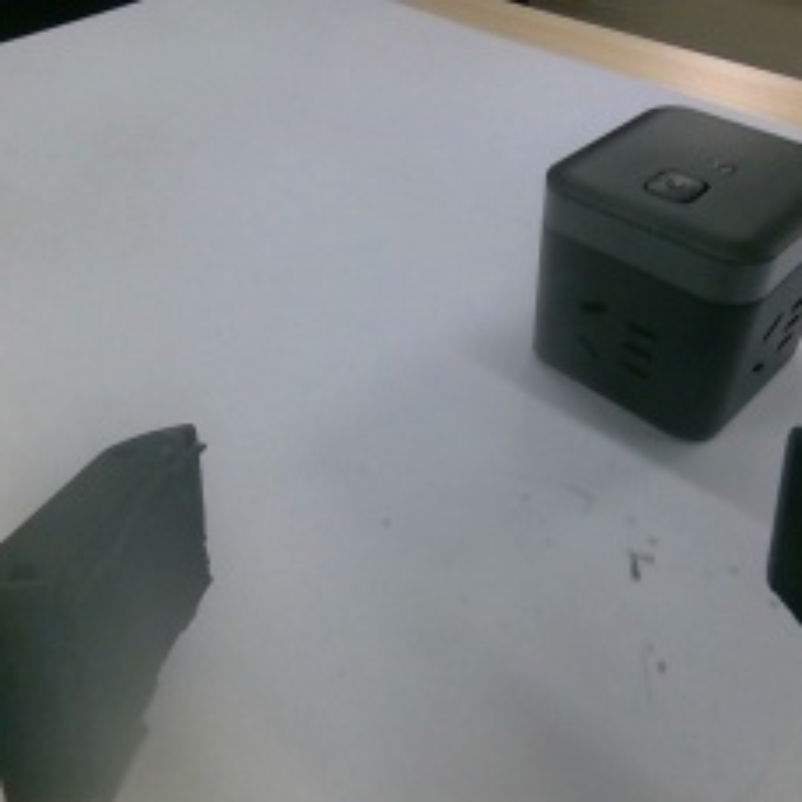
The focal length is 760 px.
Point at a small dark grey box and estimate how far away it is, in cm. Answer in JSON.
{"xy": [695, 204], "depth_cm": 17.1}
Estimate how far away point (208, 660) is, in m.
0.161
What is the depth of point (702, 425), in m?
0.193
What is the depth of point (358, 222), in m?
0.281
